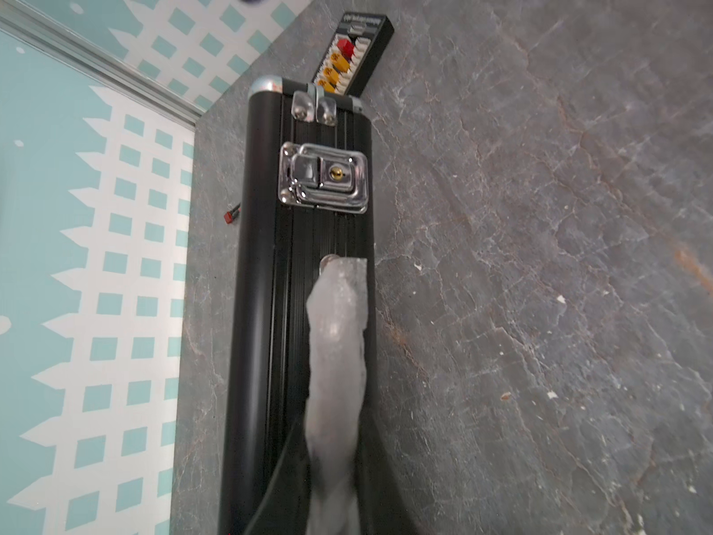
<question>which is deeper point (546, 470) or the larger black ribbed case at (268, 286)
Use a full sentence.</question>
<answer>Of point (546, 470) and the larger black ribbed case at (268, 286), the camera is farther from point (546, 470).</answer>
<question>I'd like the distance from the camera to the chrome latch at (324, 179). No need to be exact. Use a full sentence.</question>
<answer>From the look of it, the chrome latch at (324, 179) is 5 inches from the camera.</answer>
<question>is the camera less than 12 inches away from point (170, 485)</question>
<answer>no</answer>
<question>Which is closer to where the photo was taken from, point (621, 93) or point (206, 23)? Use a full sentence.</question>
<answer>Comparing point (621, 93) with point (206, 23), the nearer to the camera is point (621, 93).</answer>
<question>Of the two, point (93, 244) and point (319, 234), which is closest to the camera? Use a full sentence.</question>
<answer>In the depth comparison of point (93, 244) and point (319, 234), the closer one is point (319, 234).</answer>
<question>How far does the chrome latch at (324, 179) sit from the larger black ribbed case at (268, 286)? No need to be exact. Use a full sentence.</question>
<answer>The chrome latch at (324, 179) lies at a distance from the larger black ribbed case at (268, 286) of about 2 inches.</answer>
